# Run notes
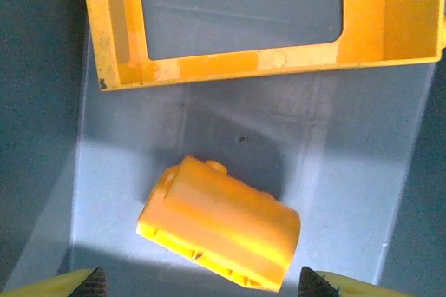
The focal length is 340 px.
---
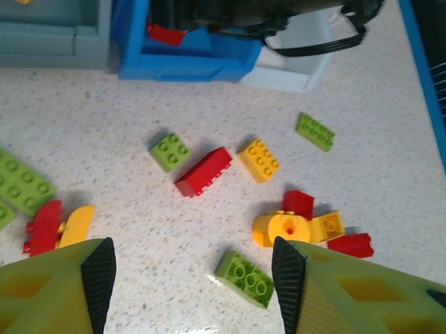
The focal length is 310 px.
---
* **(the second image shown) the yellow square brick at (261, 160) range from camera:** 38.2 cm
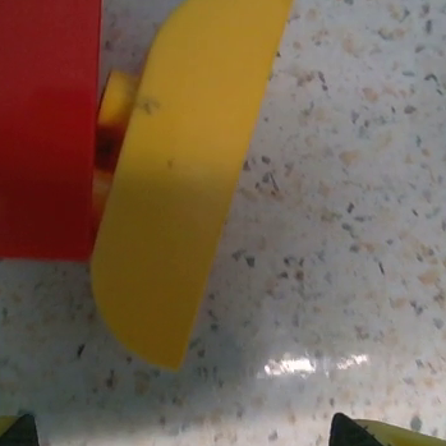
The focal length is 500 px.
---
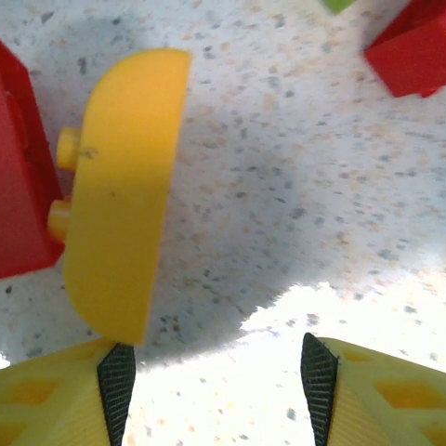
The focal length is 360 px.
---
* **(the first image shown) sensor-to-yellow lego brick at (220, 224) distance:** 10.6 cm
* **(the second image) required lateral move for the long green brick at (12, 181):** left
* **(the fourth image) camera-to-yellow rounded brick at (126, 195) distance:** 7.3 cm
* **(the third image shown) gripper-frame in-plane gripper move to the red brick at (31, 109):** left: 2.2 cm, up: 6.0 cm
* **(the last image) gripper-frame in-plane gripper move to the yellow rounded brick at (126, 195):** left: 1.9 cm, up: 4.4 cm
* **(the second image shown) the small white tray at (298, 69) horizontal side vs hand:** right
